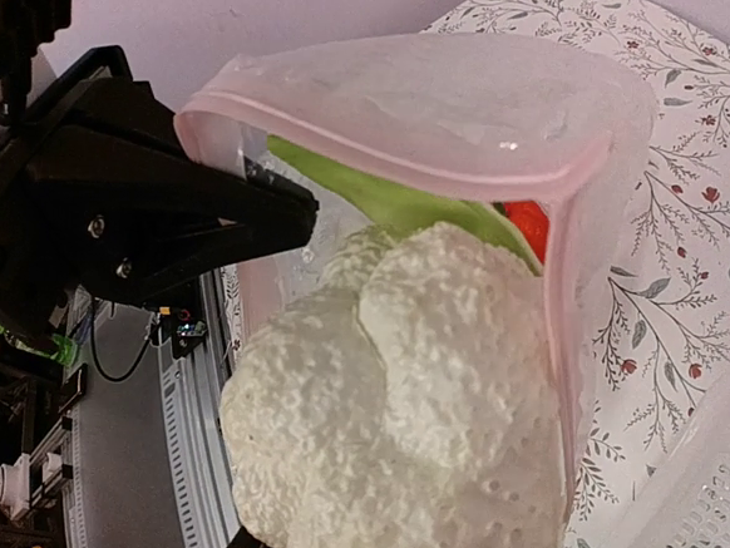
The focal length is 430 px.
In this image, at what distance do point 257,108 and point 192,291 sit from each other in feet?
1.92

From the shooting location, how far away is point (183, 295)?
1.976 ft

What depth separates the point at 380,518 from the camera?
0.05m

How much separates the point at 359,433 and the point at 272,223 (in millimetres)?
67

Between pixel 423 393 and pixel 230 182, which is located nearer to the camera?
pixel 423 393

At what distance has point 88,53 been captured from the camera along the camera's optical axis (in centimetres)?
12.2

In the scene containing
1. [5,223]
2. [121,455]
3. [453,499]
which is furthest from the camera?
[121,455]

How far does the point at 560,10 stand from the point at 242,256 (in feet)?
1.87

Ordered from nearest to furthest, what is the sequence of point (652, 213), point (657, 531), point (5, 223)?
1. point (5, 223)
2. point (657, 531)
3. point (652, 213)

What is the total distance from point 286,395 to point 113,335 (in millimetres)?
843

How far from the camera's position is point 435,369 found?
0.210 feet

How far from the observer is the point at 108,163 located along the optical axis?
9.5cm

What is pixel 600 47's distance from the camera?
401mm

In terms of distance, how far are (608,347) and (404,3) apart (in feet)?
1.99

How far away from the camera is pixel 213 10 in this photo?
526 mm

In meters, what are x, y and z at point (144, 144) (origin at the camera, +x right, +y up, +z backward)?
(-0.061, 0.036, -0.104)

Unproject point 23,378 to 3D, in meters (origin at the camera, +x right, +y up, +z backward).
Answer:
(-2.935, -0.880, -2.779)

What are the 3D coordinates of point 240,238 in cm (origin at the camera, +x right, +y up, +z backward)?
(-3.6, 1.0, -12.0)

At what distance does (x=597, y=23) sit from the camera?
417 millimetres

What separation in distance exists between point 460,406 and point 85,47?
70.6 centimetres

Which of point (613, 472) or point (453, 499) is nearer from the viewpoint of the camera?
point (453, 499)

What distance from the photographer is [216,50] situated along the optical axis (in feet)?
1.88

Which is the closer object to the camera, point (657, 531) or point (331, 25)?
point (657, 531)
